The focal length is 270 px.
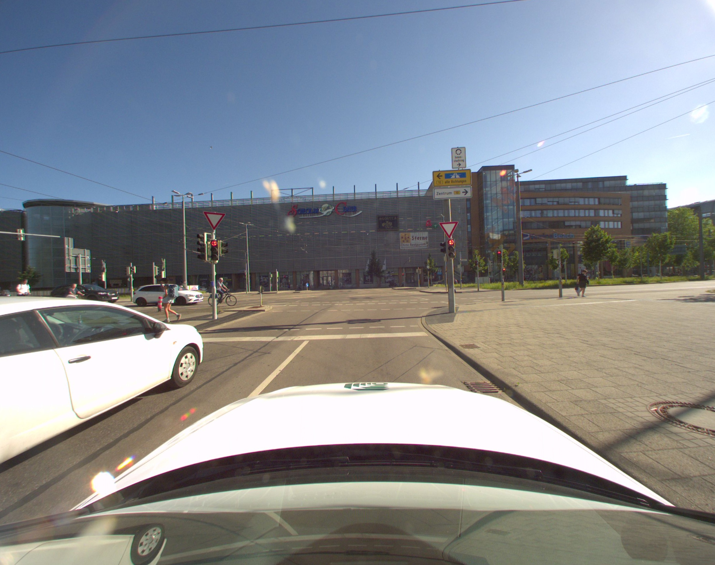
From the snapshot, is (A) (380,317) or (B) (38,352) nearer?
(B) (38,352)

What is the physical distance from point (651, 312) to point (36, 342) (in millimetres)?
13805

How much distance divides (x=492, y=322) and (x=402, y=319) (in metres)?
3.35

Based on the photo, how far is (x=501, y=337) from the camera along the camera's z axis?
6350 millimetres

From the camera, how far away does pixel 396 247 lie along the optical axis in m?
66.1

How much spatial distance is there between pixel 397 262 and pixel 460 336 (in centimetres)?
5988

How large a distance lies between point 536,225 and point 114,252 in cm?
11091

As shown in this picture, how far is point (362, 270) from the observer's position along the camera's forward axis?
220 ft

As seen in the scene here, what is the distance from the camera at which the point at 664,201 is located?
7632cm

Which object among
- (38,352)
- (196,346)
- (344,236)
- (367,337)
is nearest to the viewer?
(38,352)

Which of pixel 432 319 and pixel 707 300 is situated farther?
pixel 707 300

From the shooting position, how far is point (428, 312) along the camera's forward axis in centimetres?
1204

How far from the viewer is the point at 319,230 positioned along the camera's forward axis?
6711 cm

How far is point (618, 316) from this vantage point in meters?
8.23

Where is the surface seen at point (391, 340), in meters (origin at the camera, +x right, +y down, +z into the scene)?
(0.75, 1.51, 6.91)

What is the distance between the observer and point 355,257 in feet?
218

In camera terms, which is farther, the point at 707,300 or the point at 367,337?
the point at 707,300

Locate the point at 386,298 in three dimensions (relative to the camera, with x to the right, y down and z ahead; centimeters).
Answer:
(186, 136, 2052)

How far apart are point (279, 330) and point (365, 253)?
5865cm

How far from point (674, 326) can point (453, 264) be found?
6096 cm

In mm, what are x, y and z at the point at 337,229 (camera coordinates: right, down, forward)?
(-6209, -12701, 66819)

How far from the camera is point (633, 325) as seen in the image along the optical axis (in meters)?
6.78

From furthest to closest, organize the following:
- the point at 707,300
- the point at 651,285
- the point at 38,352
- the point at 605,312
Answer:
1. the point at 651,285
2. the point at 707,300
3. the point at 605,312
4. the point at 38,352
